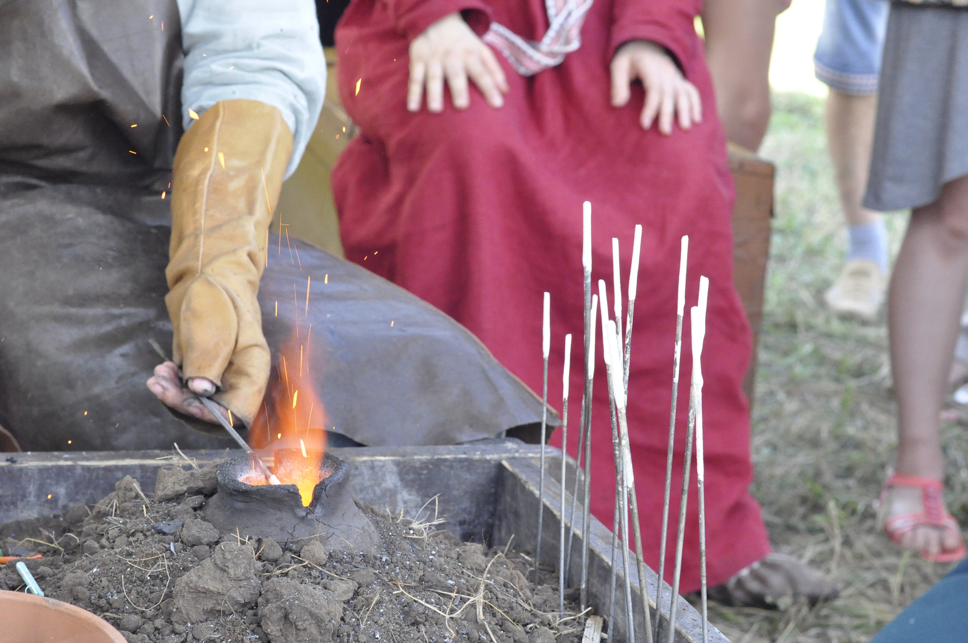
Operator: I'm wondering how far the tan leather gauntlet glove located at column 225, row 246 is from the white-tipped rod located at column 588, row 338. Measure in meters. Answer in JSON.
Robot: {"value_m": 0.38}
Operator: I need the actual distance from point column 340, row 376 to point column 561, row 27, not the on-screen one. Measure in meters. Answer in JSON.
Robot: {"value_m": 0.57}
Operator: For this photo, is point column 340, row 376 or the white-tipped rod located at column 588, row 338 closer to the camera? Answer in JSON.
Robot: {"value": "white-tipped rod located at column 588, row 338"}
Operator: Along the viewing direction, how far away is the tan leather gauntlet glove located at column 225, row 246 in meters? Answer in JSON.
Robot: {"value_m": 1.28}
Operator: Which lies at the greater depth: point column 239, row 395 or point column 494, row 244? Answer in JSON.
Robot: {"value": "point column 494, row 244"}
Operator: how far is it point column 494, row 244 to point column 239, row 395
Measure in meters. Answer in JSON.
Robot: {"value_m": 0.49}
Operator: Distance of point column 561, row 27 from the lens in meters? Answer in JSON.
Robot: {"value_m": 1.67}
